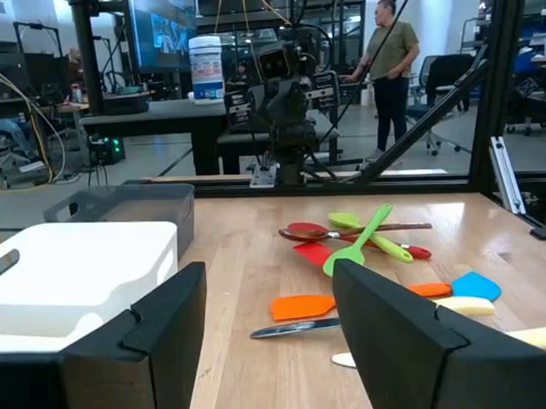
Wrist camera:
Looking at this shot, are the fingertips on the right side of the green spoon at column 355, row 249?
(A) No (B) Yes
A
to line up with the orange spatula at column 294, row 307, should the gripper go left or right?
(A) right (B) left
A
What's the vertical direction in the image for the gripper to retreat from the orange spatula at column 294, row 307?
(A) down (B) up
B
